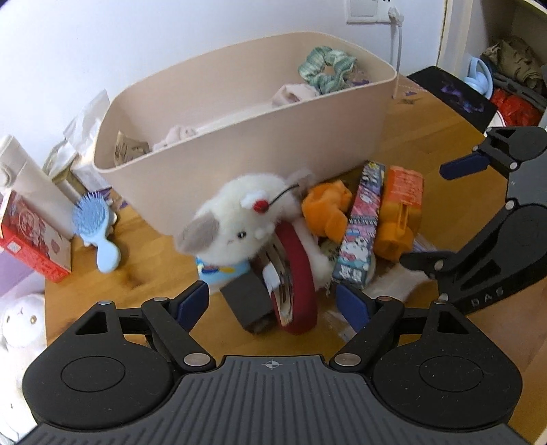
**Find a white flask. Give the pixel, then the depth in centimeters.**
I don't see the white flask anywhere in the frame.

**Find a dark block and give the pixel.**
246,298

**The surface at 162,45 is how far from the green scrunchie at 327,68?**
It's about 28.8 cm.

**Give the 3D distance separating the beige bin at 239,144 and the surface at 89,218.**
Close to 23.8 cm.

**What's the range from the camera to the blue hairbrush?**
Roughly 27.2 cm from the viewpoint.

